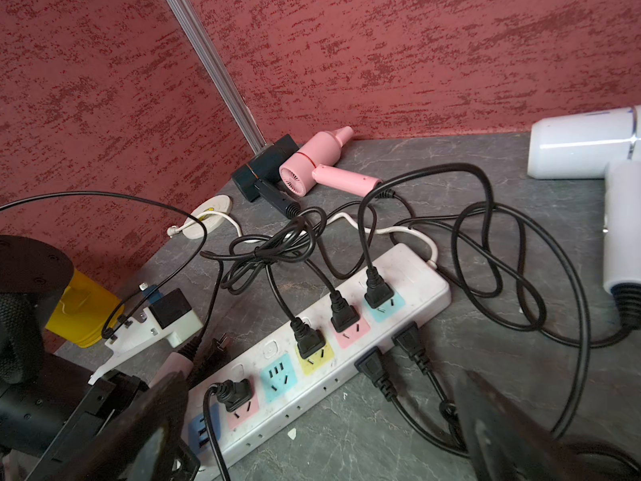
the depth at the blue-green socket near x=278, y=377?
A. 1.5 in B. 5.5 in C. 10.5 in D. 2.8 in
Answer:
C
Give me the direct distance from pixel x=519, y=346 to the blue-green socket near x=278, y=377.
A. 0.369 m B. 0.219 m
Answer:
B
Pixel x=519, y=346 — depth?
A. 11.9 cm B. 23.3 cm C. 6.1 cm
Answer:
B
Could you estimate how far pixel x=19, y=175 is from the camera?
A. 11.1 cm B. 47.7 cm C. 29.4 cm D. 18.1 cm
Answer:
B
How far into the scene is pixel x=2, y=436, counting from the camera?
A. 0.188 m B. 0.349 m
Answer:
A
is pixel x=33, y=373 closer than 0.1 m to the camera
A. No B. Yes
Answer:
A
